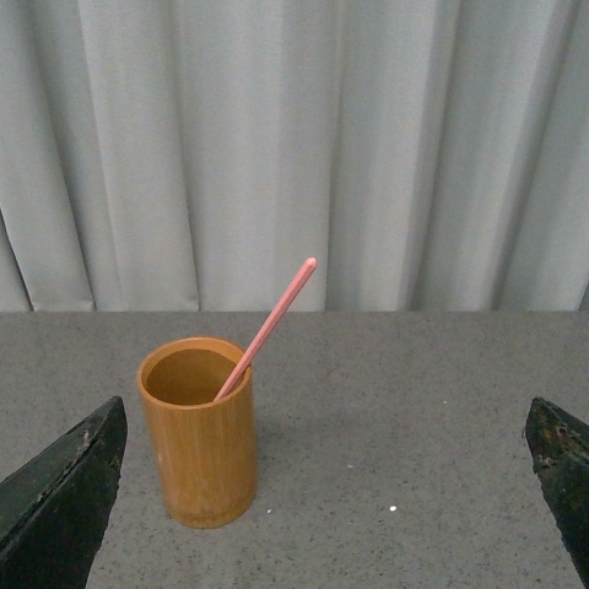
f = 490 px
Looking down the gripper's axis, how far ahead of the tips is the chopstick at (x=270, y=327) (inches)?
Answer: 8.0
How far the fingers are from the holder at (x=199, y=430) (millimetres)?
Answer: 242
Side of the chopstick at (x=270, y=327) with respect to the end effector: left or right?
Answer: left
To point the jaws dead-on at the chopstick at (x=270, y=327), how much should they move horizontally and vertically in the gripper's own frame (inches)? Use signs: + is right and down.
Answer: (-0.5, 4.4)
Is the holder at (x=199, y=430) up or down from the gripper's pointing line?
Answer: down
